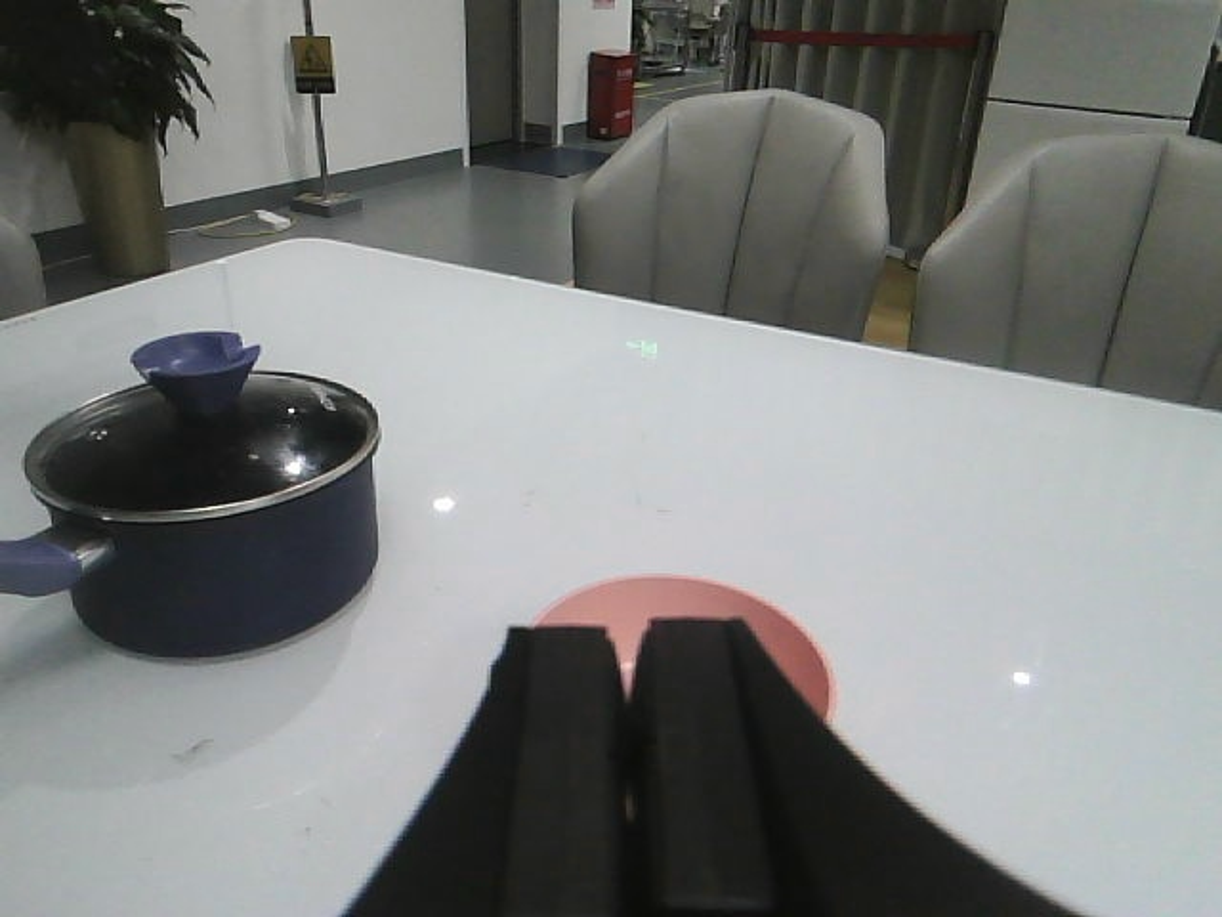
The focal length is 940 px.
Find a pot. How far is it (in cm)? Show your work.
Position in the image: (205, 491)
Edge pixels: (45, 428), (366, 580)
Size in the image = sqrt((366 - 45)^2 + (580 - 428)^2) = 355 px
True size ≈ 18.1 cm
Distance = focal length * true size / size in the image = 940 * 18.1 / 355 = 47.9 cm
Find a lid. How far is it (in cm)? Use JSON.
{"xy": [134, 457], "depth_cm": 46.9}
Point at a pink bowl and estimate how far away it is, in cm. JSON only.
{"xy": [621, 606], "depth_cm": 44.9}
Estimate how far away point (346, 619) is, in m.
0.510
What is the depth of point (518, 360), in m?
0.862
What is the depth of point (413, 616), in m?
0.514
